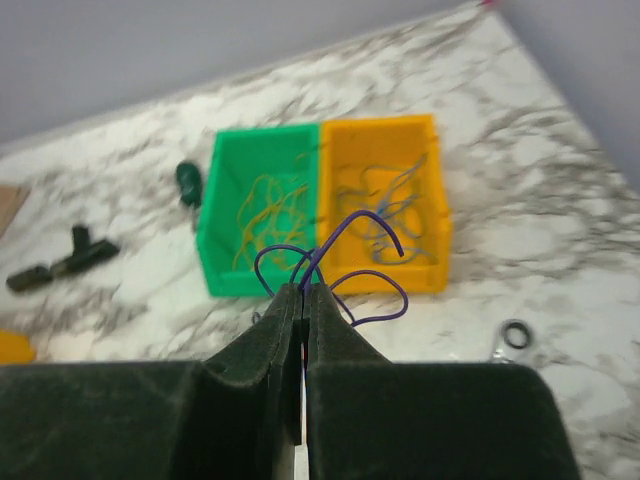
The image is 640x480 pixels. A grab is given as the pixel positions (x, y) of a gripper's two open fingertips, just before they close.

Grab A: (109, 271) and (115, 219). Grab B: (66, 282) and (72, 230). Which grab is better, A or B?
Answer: B

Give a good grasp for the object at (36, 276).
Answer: [[56, 256], [61, 292]]

